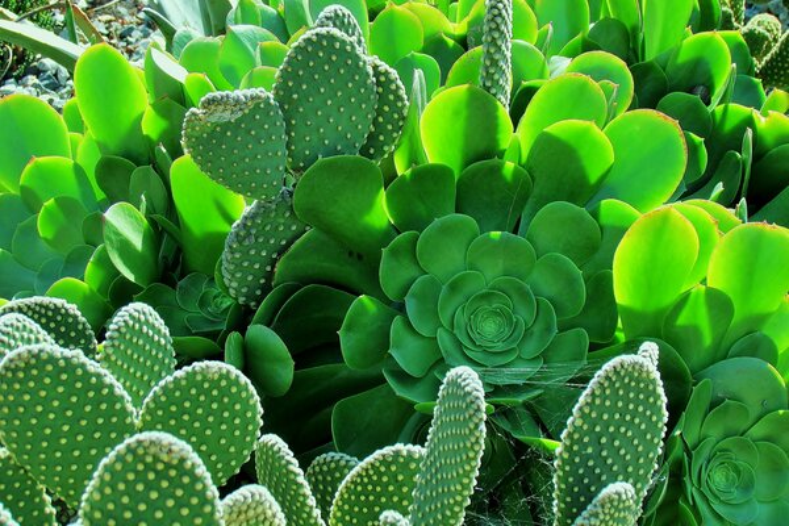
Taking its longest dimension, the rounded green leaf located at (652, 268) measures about 98 millimetres.
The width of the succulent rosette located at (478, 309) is 152 millimetres.
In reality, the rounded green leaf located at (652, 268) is 56 millimetres wide.
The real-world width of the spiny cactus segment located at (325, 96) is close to 80 millimetres.
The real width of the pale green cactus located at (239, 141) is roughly 73 millimetres.
